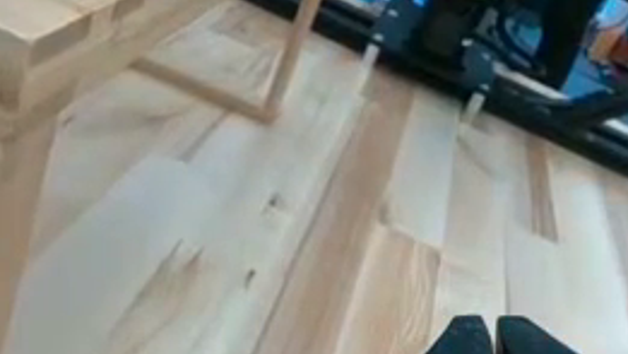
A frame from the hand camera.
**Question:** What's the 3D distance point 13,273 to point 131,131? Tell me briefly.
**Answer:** approx 317 mm

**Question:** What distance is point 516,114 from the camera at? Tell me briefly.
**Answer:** Roughly 775 mm from the viewpoint.

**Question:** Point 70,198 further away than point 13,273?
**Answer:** Yes

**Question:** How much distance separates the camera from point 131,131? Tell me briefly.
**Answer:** Depth: 467 mm.

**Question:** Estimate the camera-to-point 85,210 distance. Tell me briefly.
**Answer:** Approximately 388 mm.

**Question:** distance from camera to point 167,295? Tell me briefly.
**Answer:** Close to 357 mm.

